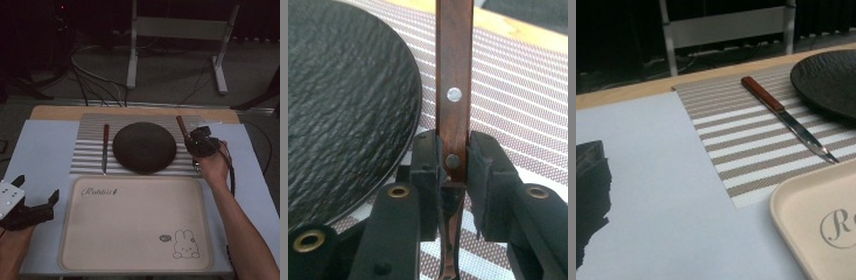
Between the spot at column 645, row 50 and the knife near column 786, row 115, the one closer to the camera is the knife near column 786, row 115.
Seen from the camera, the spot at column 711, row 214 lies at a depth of 24.2 cm.
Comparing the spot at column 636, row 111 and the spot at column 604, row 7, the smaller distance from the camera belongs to the spot at column 636, row 111.
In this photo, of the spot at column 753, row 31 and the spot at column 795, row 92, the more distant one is the spot at column 753, row 31.
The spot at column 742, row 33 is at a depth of 179.4 cm.
